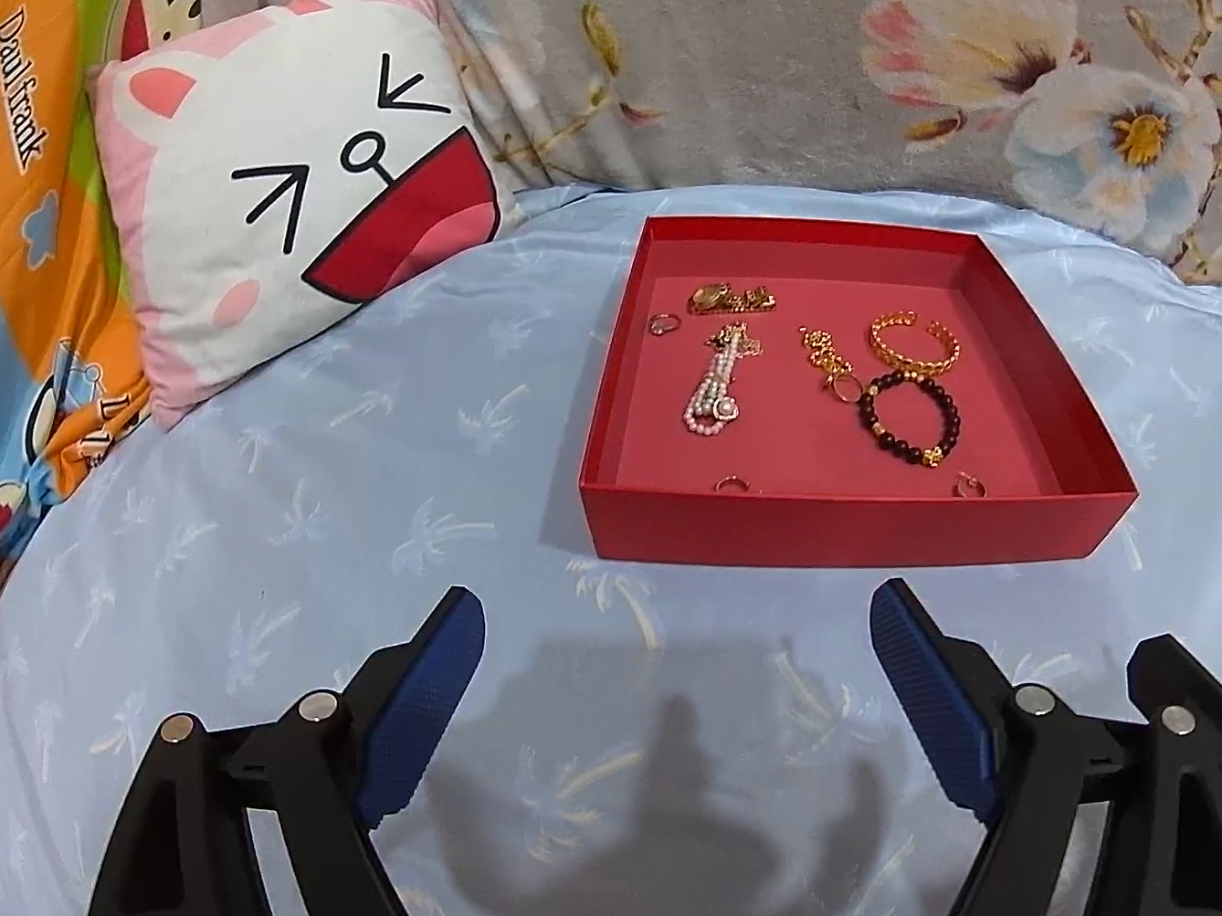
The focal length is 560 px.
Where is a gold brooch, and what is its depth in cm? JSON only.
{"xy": [731, 297], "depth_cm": 36.3}
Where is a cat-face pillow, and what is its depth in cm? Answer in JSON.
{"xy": [298, 177], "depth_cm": 31.1}
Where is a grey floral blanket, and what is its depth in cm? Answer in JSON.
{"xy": [764, 5], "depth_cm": 34.3}
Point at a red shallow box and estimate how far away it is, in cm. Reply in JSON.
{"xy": [845, 529], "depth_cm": 20.6}
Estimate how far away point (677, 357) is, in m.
0.33
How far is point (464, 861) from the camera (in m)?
0.14
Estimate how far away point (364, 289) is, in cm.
38.0
